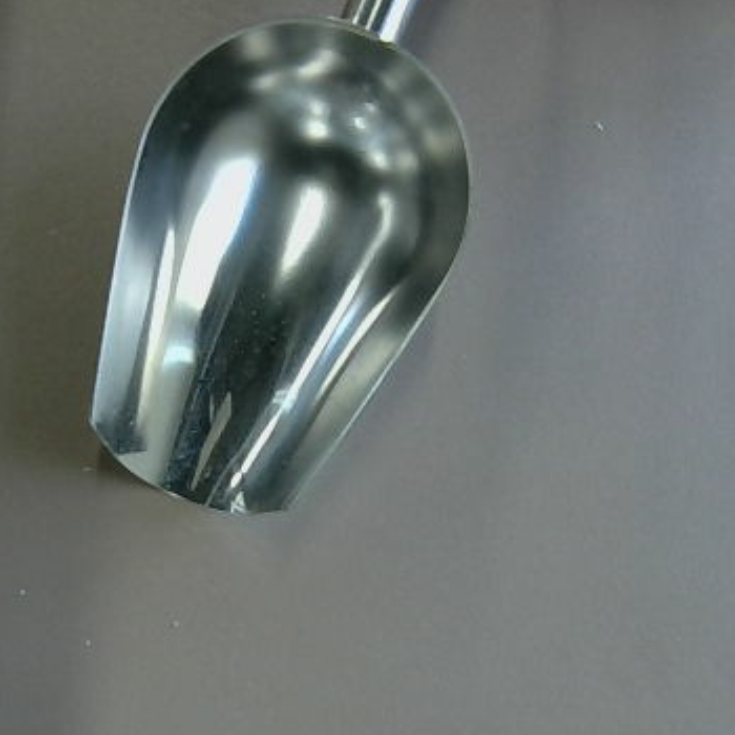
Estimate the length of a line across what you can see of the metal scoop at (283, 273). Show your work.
Actual span ≈ 14.6 cm
Edge pixels: (237, 514), (332, 19)
Apparent span = √((332 - 237)² + (514 - 19)²) = 504 px
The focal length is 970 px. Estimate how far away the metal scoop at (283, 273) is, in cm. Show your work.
Depth = focal length × actual span / apparent span = 970 × 14.6 / 504 = 28.1 cm
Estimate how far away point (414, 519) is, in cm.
31.9
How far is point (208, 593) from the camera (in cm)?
31.6
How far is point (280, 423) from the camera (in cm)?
29.5
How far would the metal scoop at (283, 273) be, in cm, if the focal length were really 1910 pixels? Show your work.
Depth = focal length × actual span / apparent span = 1910 × 14.6 / 504 = 55.3 cm
